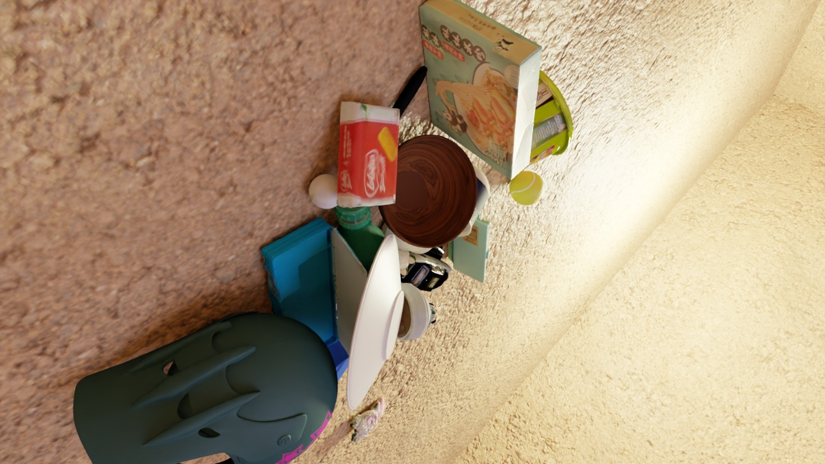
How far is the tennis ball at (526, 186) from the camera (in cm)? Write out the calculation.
Edge pixels: (509, 188), (543, 188)
Real size across the line of sight ~ 6.5 cm
Size in pixels = 543 - 509 = 34 px
Focal length ~ 590 px
Distance = focal length * real size / size in pixels = 590 * 6.5 / 34 = 112.8 cm
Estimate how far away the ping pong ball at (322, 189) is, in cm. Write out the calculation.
Edge pixels: (323, 174), (323, 209)
Real size across the line of sight ~ 4.1 cm
Size in pixels = 209 - 174 = 35 px
Distance = focal length * real size / size in pixels = 590 * 4.1 / 35 = 69.1 cm
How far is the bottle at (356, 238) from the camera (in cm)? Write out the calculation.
Edge pixels: (336, 207), (369, 271)
Real size across the line of sight ~ 9.6 cm
Size in pixels = sqrt((369 - 336)**2 + (271 - 207)**2) = 72 px
Distance = focal length * real size / size in pixels = 590 * 9.6 / 72 = 78.7 cm
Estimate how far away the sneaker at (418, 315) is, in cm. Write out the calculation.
Edge pixels: (409, 283), (405, 341)
Real size across the line of sight ~ 9.2 cm
Size in pixels = sqrt((409 - 405)**2 + (341 - 283)**2) = 58 px
Distance = focal length * real size / size in pixels = 590 * 9.2 / 58 = 93.6 cm
